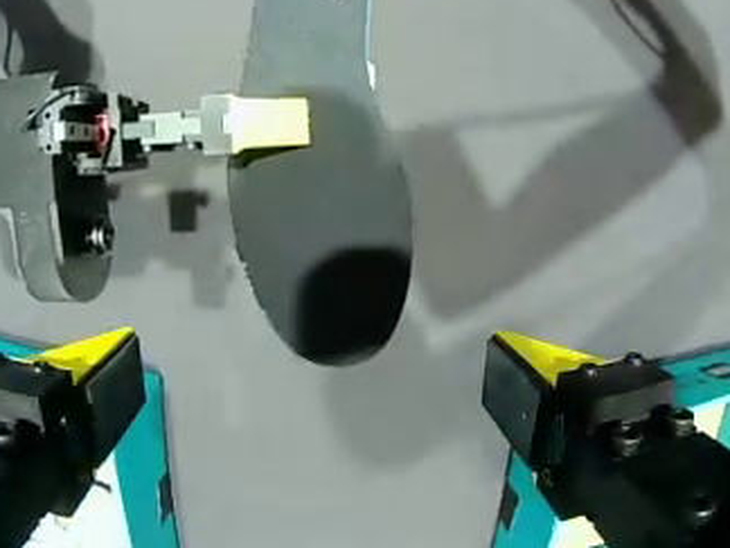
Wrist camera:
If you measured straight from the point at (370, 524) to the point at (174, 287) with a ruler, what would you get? approx. 35.8 centimeters
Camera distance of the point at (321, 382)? approx. 49.8 centimeters
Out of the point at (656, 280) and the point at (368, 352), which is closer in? the point at (368, 352)
